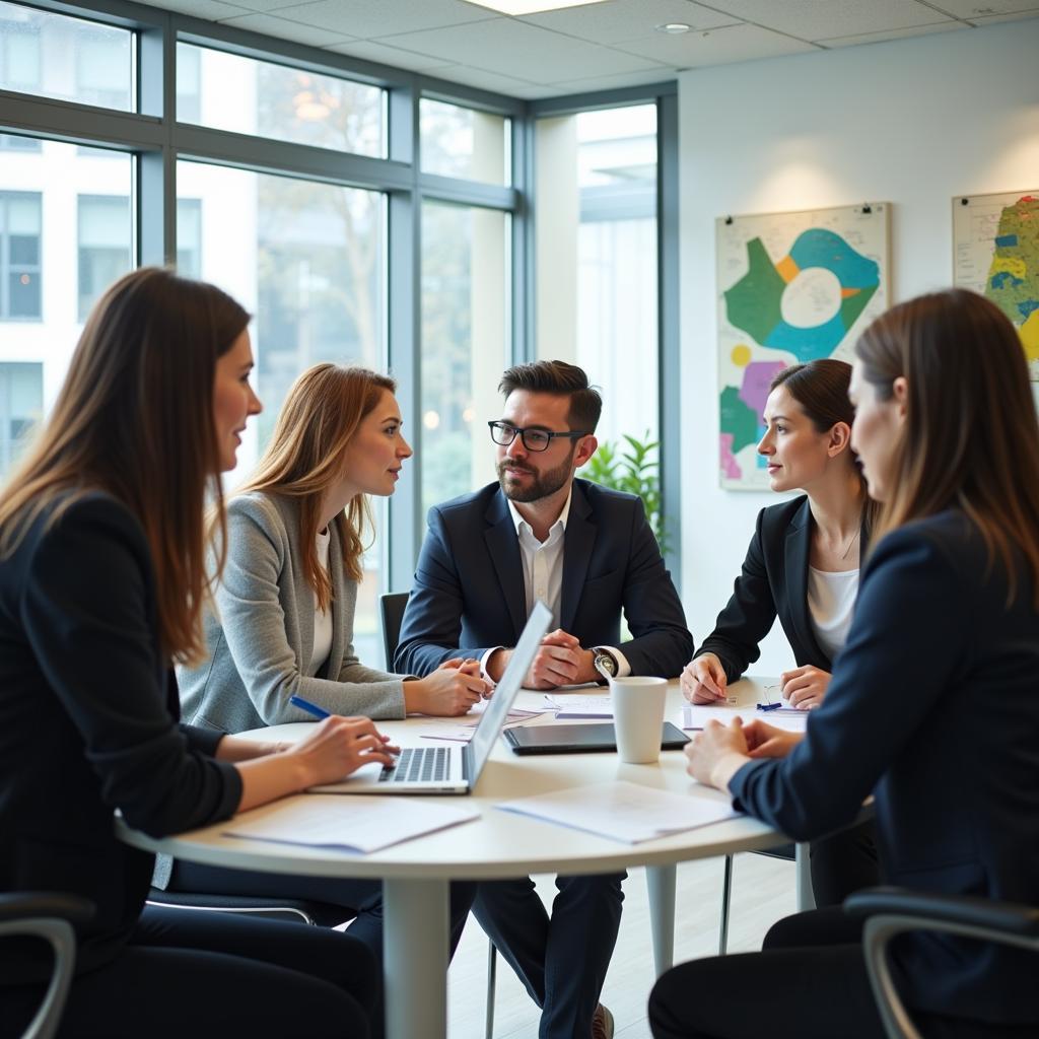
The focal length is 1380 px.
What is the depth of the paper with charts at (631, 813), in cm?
177.3
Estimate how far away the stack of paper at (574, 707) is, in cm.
254.7
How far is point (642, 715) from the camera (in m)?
2.04
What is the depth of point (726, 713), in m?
2.43
